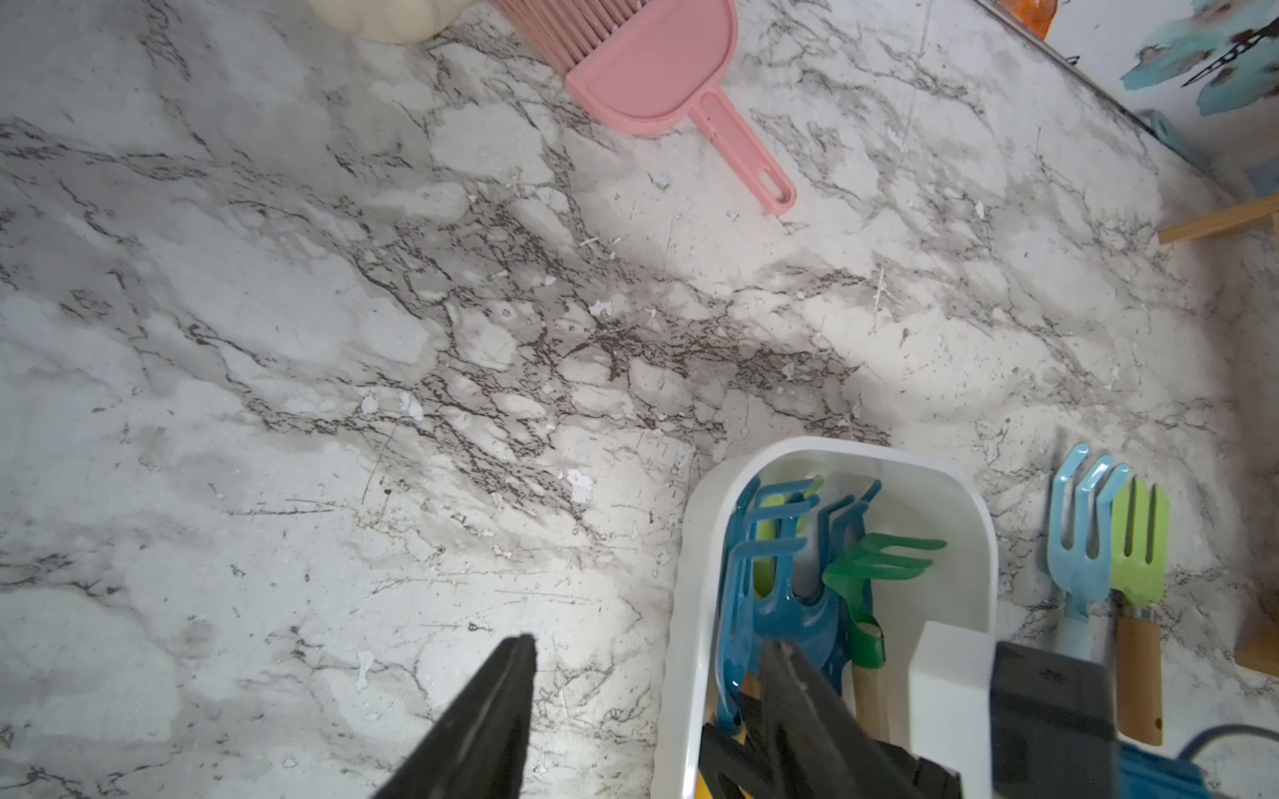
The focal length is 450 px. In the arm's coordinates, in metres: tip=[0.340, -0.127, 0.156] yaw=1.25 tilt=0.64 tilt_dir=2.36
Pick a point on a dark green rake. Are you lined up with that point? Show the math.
Dark green rake: at (880, 559)
Spot straight below the gripper: (556, 538)
Offset right in the picture ≈ 0.164 m
Offset up in the picture ≈ -0.012 m
Picture right, in the arm's axes = (cos(yaw), sin(yaw)) = (cos(1.25), sin(1.25)) = (0.315, 0.949)
Picture up, in the arm's axes = (-sin(yaw), cos(yaw)) = (-0.949, 0.315)
Move = offset right × picture right + offset up × picture up = 0.164 × (0.315, 0.949) + (-0.012) × (-0.949, 0.315) = (0.063, 0.152) m
Goal = tip + move = (0.340, -0.127) + (0.063, 0.152) = (0.403, 0.025) m
Distance to move = √(0.063² + 0.152²) = 0.165 m
Lined up (within 0.02 m)? 0.165 ≥ 0.02, so no
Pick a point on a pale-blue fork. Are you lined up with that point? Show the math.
Pale-blue fork: at (1080, 525)
Spot straight below the gripper: (556, 538)
Offset right in the picture ≈ 0.391 m
Offset up in the picture ≈ -0.011 m, ignoring height (the point only appears above the landing spot because of the viewpoint)
Picture right, in the arm's axes = (cos(yaw), sin(yaw)) = (cos(1.25), sin(1.25)) = (0.315, 0.949)
Picture up, in the arm's axes = (-sin(yaw), cos(yaw)) = (-0.949, 0.315)
Move = offset right × picture right + offset up × picture up = 0.391 × (0.315, 0.949) + (-0.011) × (-0.949, 0.315) = (0.134, 0.368) m
Goal = tip + move = (0.340, -0.127) + (0.134, 0.368) = (0.474, 0.241) m
Distance to move = √(0.134² + 0.368²) = 0.392 m
Lined up (within 0.02 m)? 0.392 ≥ 0.02, so no
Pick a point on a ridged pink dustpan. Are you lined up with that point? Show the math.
Ridged pink dustpan: at (651, 75)
Spot straight below the gripper: (556, 538)
Offset right in the picture ≈ 0.046 m
Offset up in the picture ≈ 0.236 m
Picture right, in the arm's axes = (cos(yaw), sin(yaw)) = (cos(1.25), sin(1.25)) = (0.315, 0.949)
Picture up, in the arm's axes = (-sin(yaw), cos(yaw)) = (-0.949, 0.315)
Move = offset right × picture right + offset up × picture up = 0.046 × (0.315, 0.949) + 0.236 × (-0.949, 0.315) = (-0.209, 0.118) m
Goal = tip + move = (0.340, -0.127) + (-0.209, 0.118) = (0.131, -0.009) m
Distance to move = √((-0.209)² + 0.118²) = 0.240 m
Lined up (within 0.02 m)? 0.240 ≥ 0.02, so no
